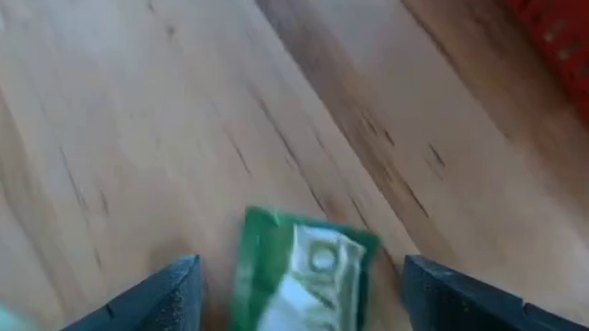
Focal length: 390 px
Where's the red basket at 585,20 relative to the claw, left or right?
Easy: right.
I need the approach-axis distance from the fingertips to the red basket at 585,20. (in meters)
0.012 meters in the pointing direction.
